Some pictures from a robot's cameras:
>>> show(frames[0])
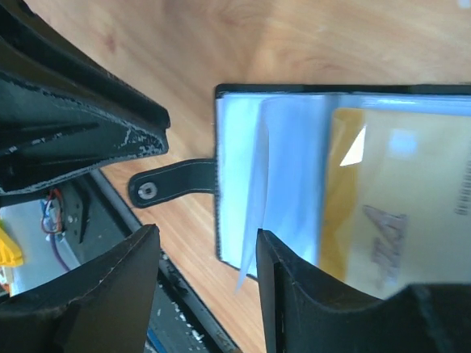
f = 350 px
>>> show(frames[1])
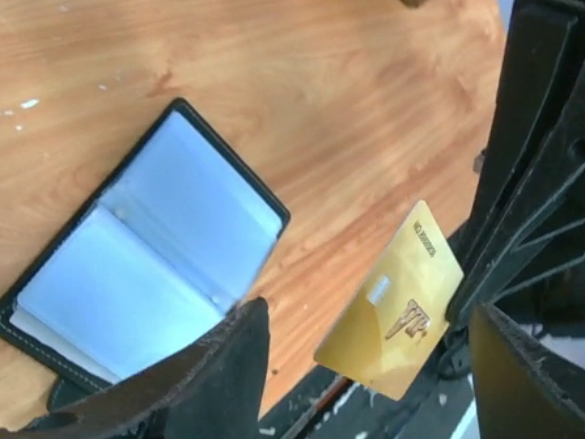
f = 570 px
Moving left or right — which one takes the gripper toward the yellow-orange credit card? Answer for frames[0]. Right
